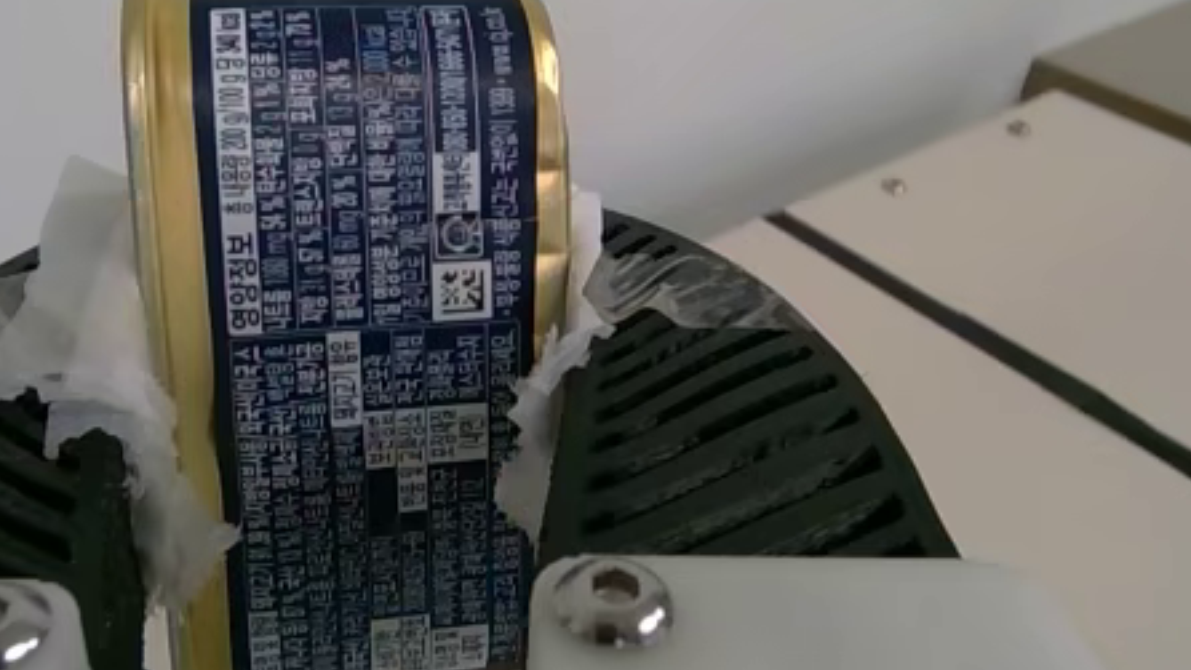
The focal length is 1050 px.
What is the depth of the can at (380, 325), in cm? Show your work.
Physical span ≈ 4.2 cm
Endpoints: (152, 347), (562, 308)
Apparent span = √((562 − 152)² + (347 − 308)²) = 412 px
Distance from the camera = focal length × physical span ÷ apparent span = 1050 × 4.2 ÷ 412 = 10.7 cm
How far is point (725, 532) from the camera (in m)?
0.08
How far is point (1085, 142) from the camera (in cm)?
66.4
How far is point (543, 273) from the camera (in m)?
0.11
